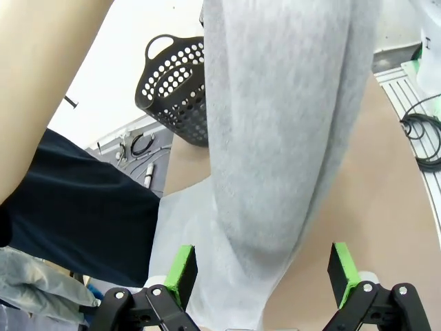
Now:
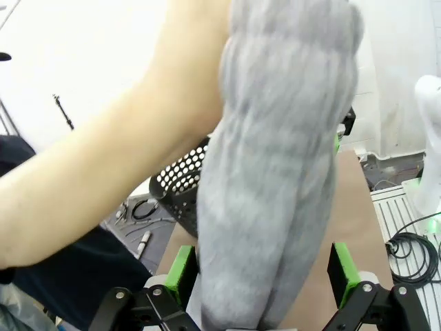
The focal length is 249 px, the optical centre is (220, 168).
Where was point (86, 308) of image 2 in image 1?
[99, 250]
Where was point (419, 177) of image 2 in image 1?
[415, 60]
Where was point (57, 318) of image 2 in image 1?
[84, 277]
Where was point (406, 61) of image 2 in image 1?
out of view
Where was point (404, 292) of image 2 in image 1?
on the gripper
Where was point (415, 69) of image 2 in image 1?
out of view
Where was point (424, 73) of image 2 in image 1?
out of view
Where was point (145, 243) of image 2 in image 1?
[150, 175]
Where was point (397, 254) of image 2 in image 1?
[410, 135]
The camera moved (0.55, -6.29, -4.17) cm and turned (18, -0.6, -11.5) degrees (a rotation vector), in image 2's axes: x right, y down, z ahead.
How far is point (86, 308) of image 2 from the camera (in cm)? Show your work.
In image 1: (99, 250)
Lens distortion: too large to triangulate
Depth ≈ 46.3 cm
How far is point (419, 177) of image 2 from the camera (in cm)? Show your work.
In image 1: (415, 60)
Lens distortion: too large to triangulate
Depth ≈ 68.7 cm
